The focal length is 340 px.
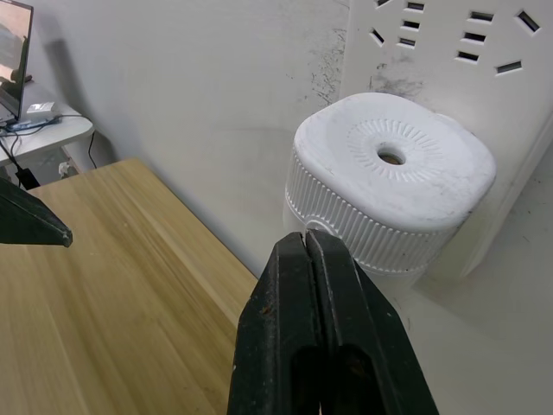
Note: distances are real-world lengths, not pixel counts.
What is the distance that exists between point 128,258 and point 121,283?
1.46 inches

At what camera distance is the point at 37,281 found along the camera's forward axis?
37.4 cm

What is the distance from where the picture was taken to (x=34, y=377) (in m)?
0.295

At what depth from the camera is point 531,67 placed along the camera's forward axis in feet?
0.340

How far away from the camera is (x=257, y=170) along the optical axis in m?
0.306

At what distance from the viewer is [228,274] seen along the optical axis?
0.392 metres

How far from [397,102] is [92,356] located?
0.336 meters

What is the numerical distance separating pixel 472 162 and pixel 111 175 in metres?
0.558

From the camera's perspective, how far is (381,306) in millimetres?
66

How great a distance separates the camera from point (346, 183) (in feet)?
0.307

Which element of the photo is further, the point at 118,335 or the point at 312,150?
the point at 118,335

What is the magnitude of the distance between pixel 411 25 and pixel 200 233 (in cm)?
37.1

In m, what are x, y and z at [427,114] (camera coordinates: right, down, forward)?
(0.053, -0.032, 0.117)

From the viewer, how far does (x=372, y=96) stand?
12.1cm

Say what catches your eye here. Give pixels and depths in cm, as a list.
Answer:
- mosquito repellent heater [389,177]: 9.7 cm

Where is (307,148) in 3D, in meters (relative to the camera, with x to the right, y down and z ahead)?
(0.009, -0.017, 0.101)

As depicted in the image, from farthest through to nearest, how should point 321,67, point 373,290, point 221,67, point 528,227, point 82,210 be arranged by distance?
point 82,210 → point 221,67 → point 321,67 → point 528,227 → point 373,290

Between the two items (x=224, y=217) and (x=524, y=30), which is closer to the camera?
(x=524, y=30)
